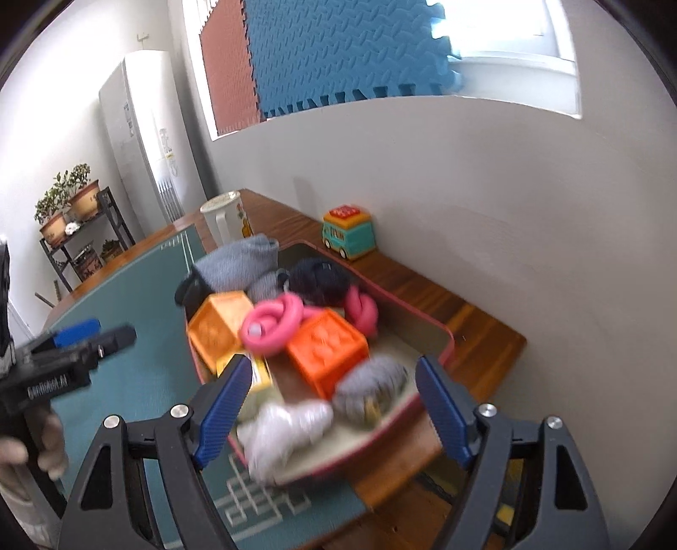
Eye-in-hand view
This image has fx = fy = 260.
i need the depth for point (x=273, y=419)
160 mm.
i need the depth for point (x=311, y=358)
194 mm.
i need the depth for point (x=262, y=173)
661 mm.
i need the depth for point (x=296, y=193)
542 mm.
